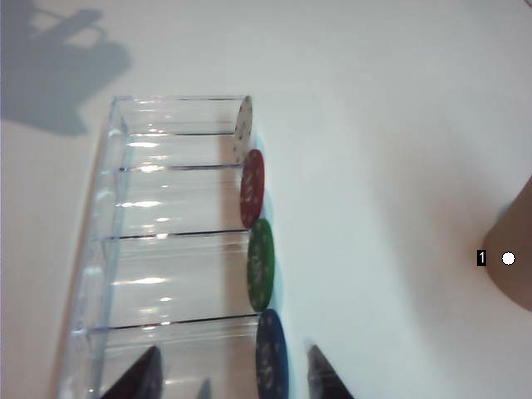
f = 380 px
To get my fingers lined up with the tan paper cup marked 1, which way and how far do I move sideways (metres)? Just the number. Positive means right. 0.118
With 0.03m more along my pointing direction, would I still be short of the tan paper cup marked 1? yes
